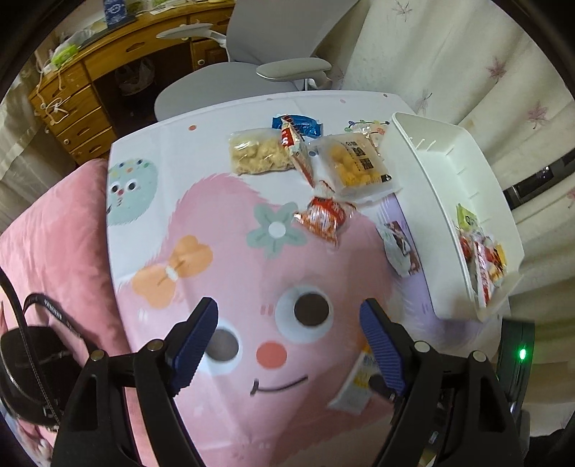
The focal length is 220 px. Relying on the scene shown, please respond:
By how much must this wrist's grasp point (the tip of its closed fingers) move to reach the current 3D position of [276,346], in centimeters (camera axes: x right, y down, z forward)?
(-1.1, 8.0, 9.9)

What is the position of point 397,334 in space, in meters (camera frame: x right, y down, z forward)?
(0.047, 0.039, 0.080)

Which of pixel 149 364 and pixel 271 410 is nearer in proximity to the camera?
pixel 149 364

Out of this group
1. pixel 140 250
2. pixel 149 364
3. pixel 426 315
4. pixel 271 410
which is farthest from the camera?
pixel 426 315

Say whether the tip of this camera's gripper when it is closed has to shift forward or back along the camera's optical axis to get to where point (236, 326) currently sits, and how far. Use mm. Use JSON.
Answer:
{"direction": "forward", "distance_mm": 100}

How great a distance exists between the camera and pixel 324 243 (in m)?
0.274

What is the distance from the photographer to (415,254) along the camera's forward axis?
289mm

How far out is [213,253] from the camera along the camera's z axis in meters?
0.251

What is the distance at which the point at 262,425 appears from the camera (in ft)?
0.646

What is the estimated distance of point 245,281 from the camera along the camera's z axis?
9.74 inches

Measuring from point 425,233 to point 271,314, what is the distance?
0.228 m

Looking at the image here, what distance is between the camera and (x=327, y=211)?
0.250 metres

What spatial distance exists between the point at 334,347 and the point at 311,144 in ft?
0.869

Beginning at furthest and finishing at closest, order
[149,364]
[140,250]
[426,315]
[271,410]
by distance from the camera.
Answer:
1. [426,315]
2. [140,250]
3. [271,410]
4. [149,364]

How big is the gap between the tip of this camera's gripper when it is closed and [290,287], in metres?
0.123

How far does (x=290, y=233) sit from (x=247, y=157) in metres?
0.114

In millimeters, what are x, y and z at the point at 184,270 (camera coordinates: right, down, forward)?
(-120, 32, 240)

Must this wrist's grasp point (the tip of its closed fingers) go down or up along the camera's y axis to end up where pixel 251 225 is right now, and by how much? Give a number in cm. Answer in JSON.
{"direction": "up", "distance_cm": 5.8}

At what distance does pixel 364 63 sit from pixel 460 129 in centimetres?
31.0

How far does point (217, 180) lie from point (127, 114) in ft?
4.409

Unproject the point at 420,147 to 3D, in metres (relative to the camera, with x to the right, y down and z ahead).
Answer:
(0.265, -0.191, 0.350)

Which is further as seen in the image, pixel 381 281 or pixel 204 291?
pixel 381 281

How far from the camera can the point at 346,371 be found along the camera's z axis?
0.753 feet

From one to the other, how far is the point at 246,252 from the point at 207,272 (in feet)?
0.170

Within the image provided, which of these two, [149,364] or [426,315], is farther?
[426,315]

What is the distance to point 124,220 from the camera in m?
0.245

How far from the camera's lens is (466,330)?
0.265 metres
